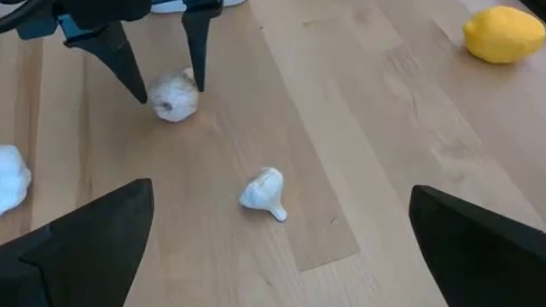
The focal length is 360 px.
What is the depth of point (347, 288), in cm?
24.6
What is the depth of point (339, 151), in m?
0.308
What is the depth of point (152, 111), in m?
0.338
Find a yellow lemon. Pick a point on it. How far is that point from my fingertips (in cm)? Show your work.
Where the fingertips would meet: at (287, 195), depth ≈ 10.9 cm
Yellow lemon: at (504, 32), depth ≈ 33.2 cm
Forward = object depth - fingertip depth = 33.2 - 10.9 = 22.3 cm
Right of the fingertips ≈ 22.2 cm
Down from the fingertips ≈ -11.2 cm
Straight-line distance = √(forward² + right² + down²) = √(22.3² + 22.2² + (-11.2)²) = 33.4 cm
